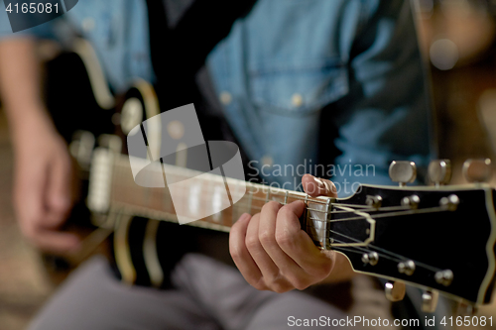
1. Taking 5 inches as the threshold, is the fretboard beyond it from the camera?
Yes.
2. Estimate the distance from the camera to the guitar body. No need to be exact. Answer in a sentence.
The distance from the camera to the guitar body comes out to 20 inches.
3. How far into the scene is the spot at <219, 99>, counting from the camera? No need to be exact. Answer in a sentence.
The distance from the camera to the spot at <219, 99> is 19 inches.
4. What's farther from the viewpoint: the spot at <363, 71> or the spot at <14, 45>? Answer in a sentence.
Of the pair the spot at <363, 71> and the spot at <14, 45>, the one farther out is the spot at <14, 45>.
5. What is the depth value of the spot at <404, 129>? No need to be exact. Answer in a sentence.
Looking through the camera, the spot at <404, 129> is about 17 inches away.
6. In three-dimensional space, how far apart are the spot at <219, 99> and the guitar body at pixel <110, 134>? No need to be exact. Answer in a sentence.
A straight line from the spot at <219, 99> to the guitar body at pixel <110, 134> would be 6 inches long.
